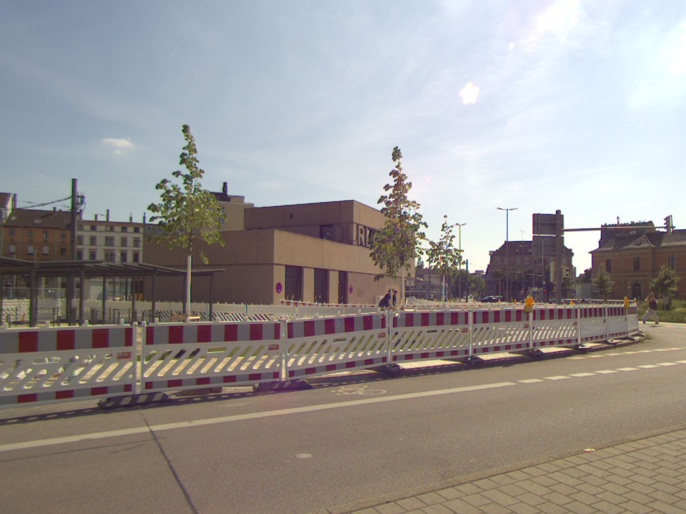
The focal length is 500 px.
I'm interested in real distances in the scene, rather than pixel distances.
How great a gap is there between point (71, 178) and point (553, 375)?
2551cm

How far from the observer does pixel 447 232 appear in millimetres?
28727

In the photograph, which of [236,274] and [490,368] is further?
[236,274]

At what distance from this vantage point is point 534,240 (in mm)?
28027

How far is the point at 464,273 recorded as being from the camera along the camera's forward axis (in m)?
77.3

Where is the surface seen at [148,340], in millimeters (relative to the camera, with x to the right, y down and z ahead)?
(-2740, 1132, 7119)

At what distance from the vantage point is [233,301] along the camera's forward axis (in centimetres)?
2210

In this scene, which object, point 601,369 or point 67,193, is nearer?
point 601,369

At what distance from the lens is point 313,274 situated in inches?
1167

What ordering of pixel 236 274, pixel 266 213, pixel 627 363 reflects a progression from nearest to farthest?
pixel 627 363 < pixel 236 274 < pixel 266 213

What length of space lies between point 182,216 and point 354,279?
70.9 ft

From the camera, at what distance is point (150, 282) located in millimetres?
28948

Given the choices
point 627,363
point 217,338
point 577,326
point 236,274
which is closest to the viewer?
point 217,338

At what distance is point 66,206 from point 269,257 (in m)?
10.8

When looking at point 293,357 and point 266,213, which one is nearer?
point 293,357

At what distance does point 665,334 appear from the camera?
17.2 meters

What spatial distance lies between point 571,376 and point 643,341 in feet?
25.5

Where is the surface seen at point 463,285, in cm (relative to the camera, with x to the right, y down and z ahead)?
(1889, 436, 7720)

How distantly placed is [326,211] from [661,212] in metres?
21.1

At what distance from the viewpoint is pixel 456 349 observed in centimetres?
1024

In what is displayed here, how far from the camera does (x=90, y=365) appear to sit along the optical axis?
1000 cm

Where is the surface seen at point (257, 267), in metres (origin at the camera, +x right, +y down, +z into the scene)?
(-4.36, 0.50, 25.66)

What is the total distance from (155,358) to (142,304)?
14200mm
